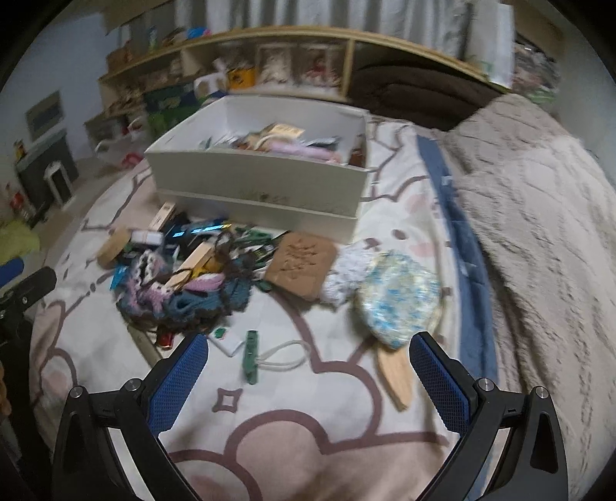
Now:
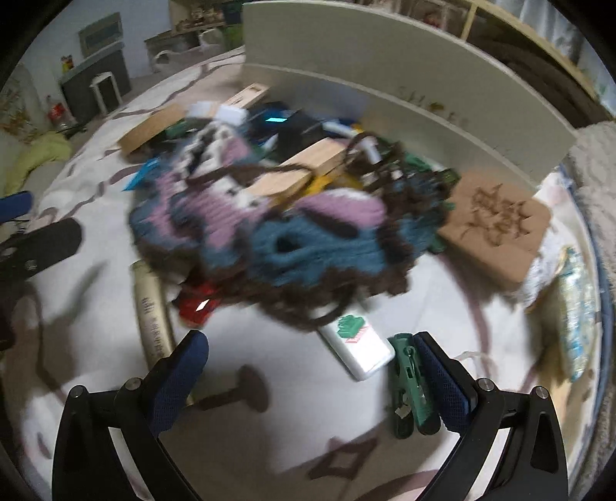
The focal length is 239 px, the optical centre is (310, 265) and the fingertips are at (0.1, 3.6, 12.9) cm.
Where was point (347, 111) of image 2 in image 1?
[220, 213]
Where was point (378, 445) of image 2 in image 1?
[243, 390]
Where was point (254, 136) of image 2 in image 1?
[167, 249]
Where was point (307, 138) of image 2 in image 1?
[192, 246]
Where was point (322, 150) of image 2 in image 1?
[199, 252]
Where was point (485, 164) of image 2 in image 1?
[310, 218]
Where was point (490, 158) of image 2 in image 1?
[310, 214]
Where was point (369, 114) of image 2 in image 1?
[233, 211]
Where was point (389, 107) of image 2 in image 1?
[240, 205]
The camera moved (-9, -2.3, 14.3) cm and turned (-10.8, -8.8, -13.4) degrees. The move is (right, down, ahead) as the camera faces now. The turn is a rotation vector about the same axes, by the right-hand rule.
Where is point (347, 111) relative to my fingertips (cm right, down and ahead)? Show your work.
Same point in image 1: (220, 213)
Lens distortion: too large to triangulate
Depth: about 18.5 cm
Right of the camera: about 3.4 cm
Down from the camera: about -14.1 cm
Offset = (right, down, depth) - fingertips = (3.4, -14.1, 18.5) - (0.1, 3.6, 12.9) = (3.3, -17.7, 5.6) cm
Is that point where the fingertips would close? no
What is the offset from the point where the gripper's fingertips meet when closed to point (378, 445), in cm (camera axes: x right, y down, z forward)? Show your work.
Same point in image 1: (243, 390)
Lens distortion: too large to triangulate
Depth: about 9.4 cm
Right of the camera: about 3.5 cm
Down from the camera: about 9.3 cm
Offset = (right, down, depth) - fingertips = (3.5, 9.3, 9.4) - (0.1, 3.6, 12.9) = (3.4, 5.7, -3.5) cm
Is that point where the fingertips would close? no
